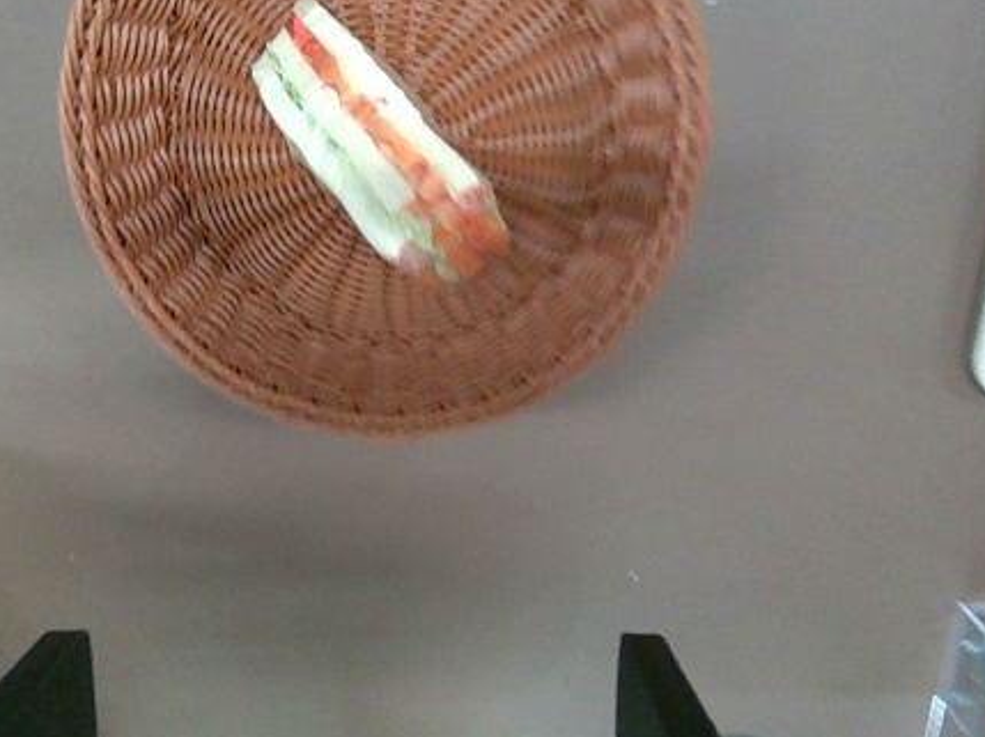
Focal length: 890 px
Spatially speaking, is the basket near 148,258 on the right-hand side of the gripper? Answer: no
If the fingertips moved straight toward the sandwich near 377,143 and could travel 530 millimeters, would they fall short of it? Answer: no
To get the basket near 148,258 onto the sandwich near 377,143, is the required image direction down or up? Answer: up
